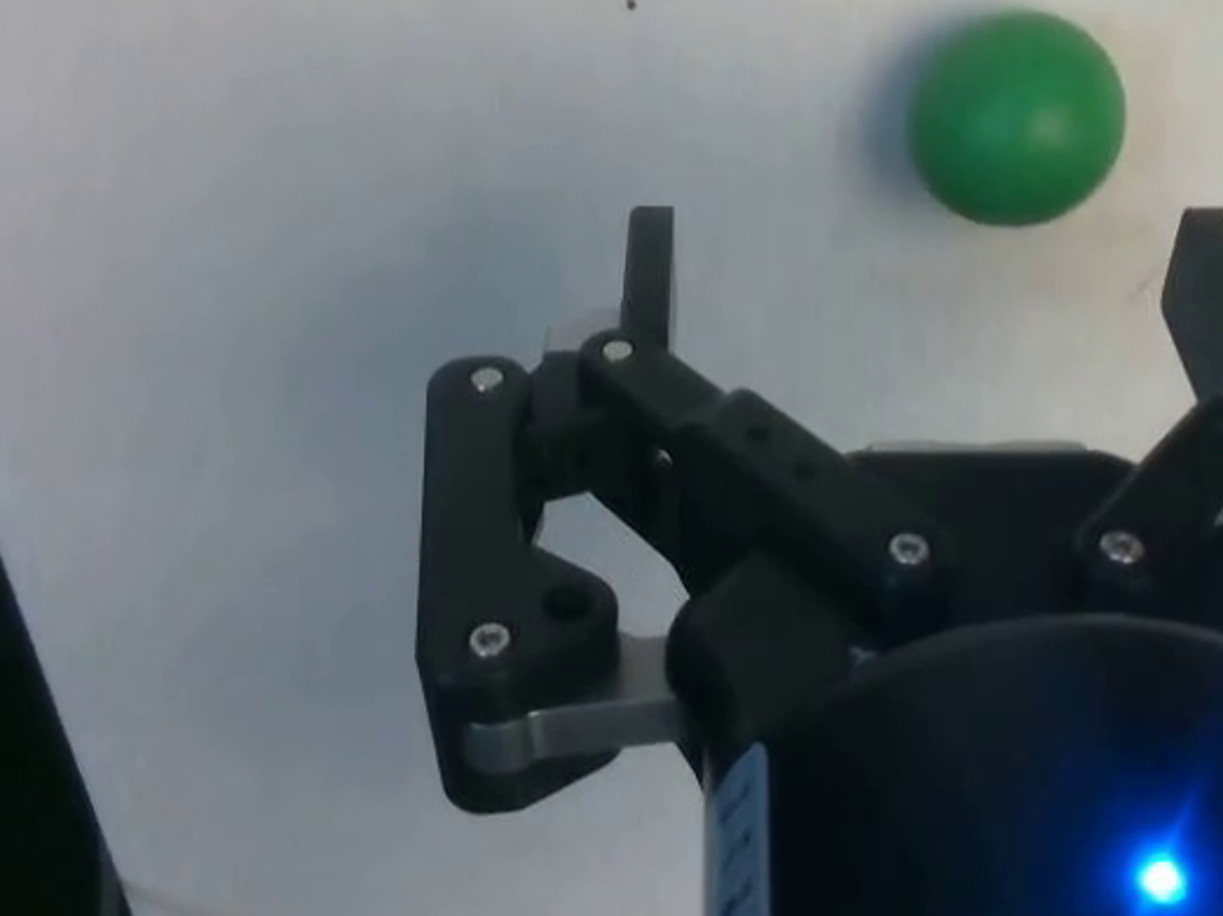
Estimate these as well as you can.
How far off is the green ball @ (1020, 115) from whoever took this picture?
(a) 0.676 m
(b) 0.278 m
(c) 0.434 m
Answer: (b)
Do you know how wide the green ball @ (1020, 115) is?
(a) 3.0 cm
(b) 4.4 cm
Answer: (b)
